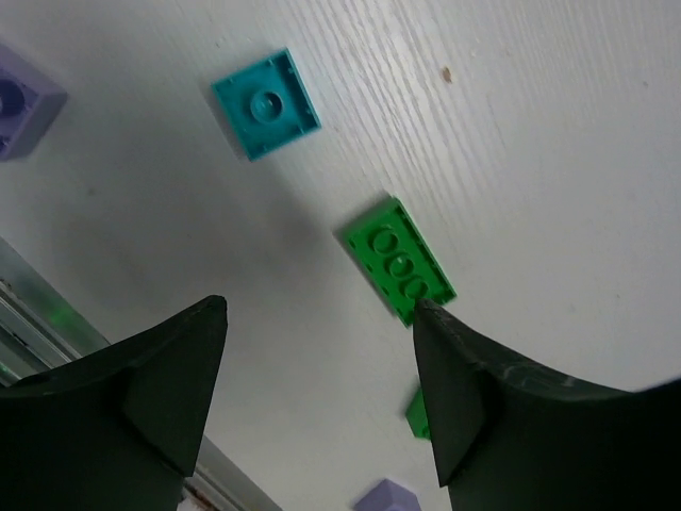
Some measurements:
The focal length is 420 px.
how far ahead along the gripper direction is the green brick seen at <399, 258>
[A] 19 cm
[B] 10 cm
[C] 5 cm
[C]
If I'm looking through this camera, how far away is the cyan brick seen at <265, 103>?
[A] 17 cm
[B] 31 cm
[A]
How far must the fingertips go to be at the purple brick seen at <16, 108>?
[A] 9 cm
[B] 6 cm
[C] 20 cm
[D] 13 cm
[D]
